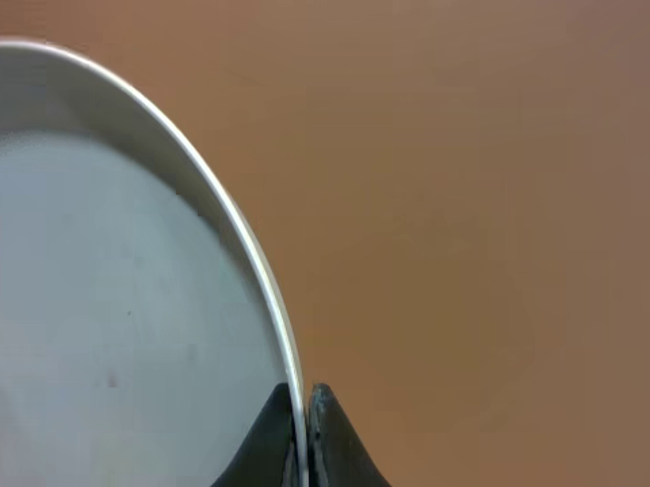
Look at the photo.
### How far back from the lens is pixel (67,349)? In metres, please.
0.122 m

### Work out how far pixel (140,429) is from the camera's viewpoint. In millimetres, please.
117 mm

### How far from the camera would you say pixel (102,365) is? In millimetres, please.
119 mm

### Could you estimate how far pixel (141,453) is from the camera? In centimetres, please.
11.8 cm

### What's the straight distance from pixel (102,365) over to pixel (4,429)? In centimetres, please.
4.6 cm

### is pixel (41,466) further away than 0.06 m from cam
yes

